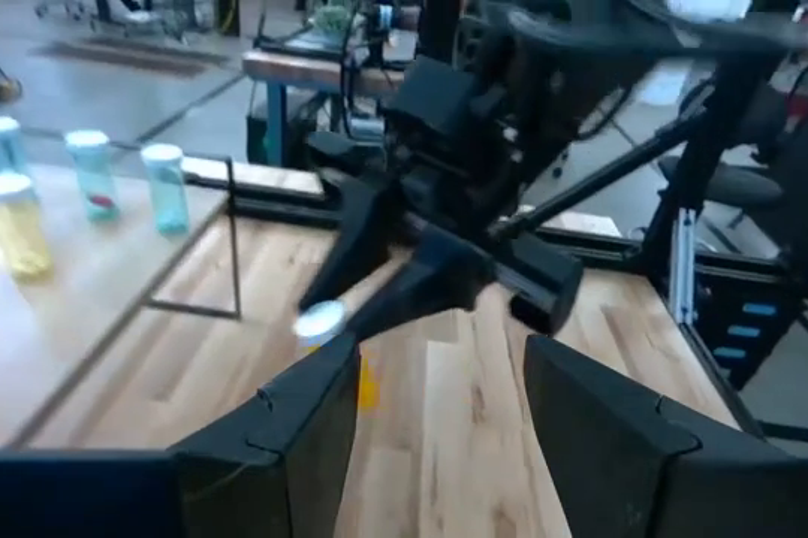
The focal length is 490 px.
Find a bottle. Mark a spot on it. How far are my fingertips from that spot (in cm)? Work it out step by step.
Where the fingertips would meet: pixel (452, 357), depth ≈ 11.0 cm
Bottle: pixel (86, 142), depth ≈ 34.7 cm
Forward = object depth - fingertip depth = 34.7 - 11.0 = 23.7 cm
Right of the fingertips ≈ -24.2 cm
Down from the fingertips ≈ -11.3 cm
Distance = √(forward² + right² + down²) = √(23.7² + (-24.2)² + (-11.3)²) = 35.7 cm
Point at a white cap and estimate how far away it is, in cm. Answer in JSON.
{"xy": [0, 187], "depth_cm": 27.6}
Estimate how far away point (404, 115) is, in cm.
25.9
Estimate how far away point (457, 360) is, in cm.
50.1
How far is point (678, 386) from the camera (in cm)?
51.0
